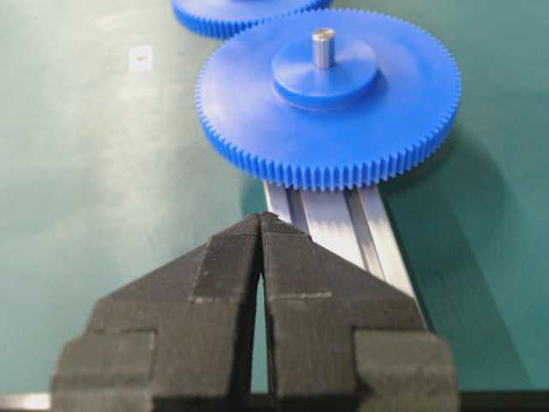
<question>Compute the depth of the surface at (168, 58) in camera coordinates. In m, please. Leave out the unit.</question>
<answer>0.449</answer>
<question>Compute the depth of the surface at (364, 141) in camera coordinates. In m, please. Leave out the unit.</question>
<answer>0.289</answer>
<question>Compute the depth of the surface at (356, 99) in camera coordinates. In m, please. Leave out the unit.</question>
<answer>0.306</answer>
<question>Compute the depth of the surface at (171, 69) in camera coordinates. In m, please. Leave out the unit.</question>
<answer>0.438</answer>
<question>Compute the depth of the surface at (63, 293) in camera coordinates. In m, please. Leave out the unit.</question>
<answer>0.309</answer>
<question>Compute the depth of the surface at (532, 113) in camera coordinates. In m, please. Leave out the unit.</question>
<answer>0.367</answer>
